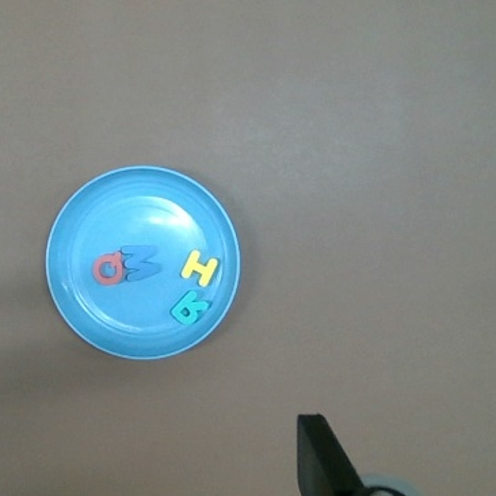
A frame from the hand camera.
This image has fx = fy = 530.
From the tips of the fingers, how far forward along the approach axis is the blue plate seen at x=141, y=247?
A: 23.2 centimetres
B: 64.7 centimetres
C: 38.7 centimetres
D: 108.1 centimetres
C
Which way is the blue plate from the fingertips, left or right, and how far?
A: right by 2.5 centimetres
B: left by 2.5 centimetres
B
